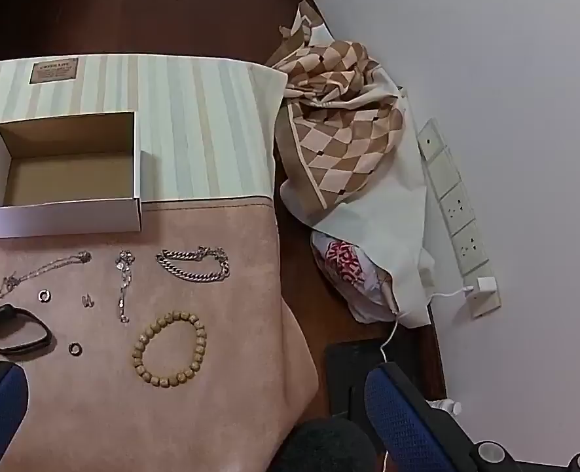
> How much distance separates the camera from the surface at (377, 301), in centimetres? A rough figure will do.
~85 centimetres
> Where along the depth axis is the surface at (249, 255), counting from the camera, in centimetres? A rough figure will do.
~45 centimetres
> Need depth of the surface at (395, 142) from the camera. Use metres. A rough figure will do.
~0.87 metres
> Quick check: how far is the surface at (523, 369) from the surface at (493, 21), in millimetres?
~634 millimetres
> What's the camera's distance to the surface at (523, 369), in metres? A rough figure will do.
~0.63 metres
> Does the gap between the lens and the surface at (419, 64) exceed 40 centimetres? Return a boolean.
True
